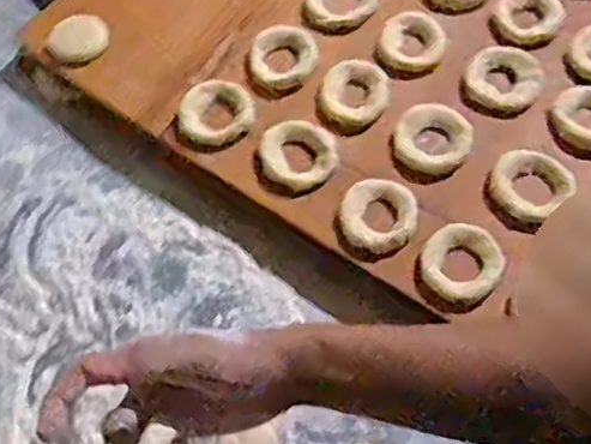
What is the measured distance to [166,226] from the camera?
66.2cm

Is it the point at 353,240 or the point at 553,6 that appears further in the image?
the point at 553,6

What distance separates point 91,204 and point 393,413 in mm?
347

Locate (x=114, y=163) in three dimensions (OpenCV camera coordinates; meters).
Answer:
(-0.166, -0.053, 0.684)

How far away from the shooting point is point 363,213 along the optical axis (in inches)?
24.32

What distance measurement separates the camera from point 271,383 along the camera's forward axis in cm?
43.6

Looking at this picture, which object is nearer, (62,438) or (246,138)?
(62,438)

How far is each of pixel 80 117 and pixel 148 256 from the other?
15.5cm

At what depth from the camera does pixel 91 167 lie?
27.16 inches

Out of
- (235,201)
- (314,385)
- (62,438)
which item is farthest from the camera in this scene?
(235,201)

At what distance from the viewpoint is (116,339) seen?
0.608 meters

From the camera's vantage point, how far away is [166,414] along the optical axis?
0.437 meters

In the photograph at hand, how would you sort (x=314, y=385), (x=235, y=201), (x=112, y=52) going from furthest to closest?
1. (x=112, y=52)
2. (x=235, y=201)
3. (x=314, y=385)

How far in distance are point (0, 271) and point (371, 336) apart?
351 millimetres

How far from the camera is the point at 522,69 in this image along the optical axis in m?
0.688

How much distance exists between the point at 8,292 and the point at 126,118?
18.4 centimetres

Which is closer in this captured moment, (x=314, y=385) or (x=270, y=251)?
(x=314, y=385)

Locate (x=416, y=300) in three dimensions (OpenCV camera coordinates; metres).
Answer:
(0.095, 0.062, 0.597)

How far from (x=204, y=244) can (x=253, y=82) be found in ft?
0.521

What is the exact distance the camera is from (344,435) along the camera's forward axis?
0.573 meters

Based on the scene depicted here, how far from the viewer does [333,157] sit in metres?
0.643

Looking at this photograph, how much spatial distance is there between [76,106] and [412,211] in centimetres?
33.0

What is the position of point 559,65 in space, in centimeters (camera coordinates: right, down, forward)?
(23.9, -14.2, 69.9)
